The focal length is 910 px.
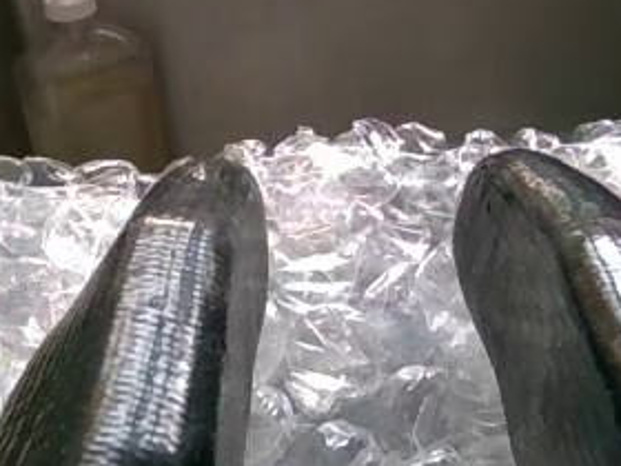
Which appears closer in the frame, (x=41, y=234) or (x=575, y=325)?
(x=575, y=325)

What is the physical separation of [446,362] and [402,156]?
0.105 ft

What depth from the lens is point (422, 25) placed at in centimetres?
56.0

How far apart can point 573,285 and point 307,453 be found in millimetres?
47

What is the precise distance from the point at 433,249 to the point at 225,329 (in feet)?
0.203

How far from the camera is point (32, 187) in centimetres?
13.8

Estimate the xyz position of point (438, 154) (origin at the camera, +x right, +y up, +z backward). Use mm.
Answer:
(19, 12, -132)

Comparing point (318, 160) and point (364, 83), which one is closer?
point (318, 160)

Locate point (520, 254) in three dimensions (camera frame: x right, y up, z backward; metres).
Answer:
(0.019, -0.002, -0.083)

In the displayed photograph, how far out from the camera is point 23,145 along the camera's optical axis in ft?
1.687

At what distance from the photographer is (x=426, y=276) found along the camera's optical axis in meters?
0.123

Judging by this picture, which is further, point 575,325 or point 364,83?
point 364,83

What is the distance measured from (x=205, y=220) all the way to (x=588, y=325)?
0.033m

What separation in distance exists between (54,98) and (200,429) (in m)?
0.475

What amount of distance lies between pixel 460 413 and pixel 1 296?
65 mm

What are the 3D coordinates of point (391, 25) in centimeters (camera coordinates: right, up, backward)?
(5.2, 13.4, -55.9)

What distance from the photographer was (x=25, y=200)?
13.4cm

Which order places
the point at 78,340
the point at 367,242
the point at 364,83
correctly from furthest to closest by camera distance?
the point at 364,83, the point at 367,242, the point at 78,340

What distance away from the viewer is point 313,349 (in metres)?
0.114

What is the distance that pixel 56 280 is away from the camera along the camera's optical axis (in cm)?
12.9

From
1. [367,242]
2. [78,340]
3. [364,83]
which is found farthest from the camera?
[364,83]

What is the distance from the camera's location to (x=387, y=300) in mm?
120

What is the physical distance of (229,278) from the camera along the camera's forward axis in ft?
0.242
